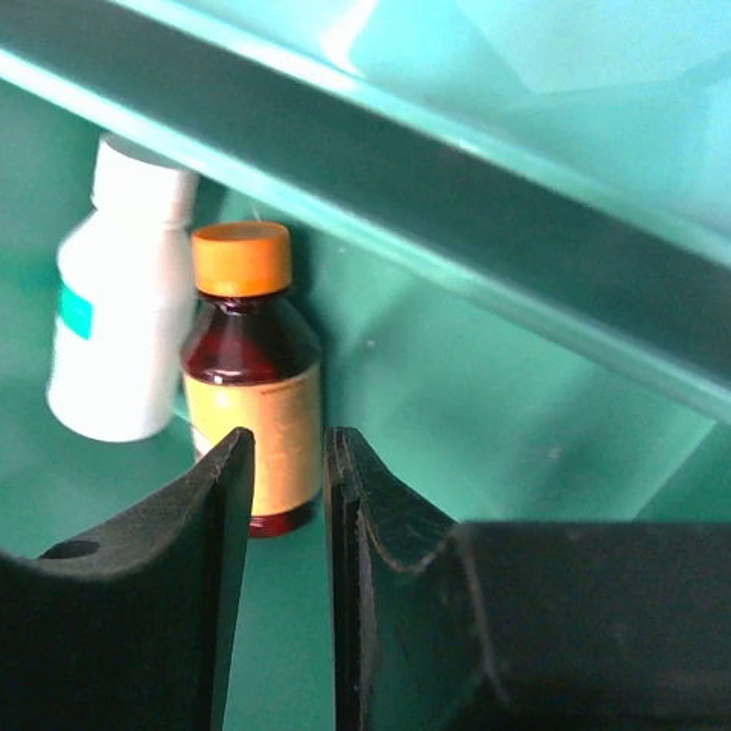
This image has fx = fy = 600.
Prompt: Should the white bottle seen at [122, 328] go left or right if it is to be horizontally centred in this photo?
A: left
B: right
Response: B: right

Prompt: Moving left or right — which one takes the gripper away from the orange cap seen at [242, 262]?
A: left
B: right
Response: B: right

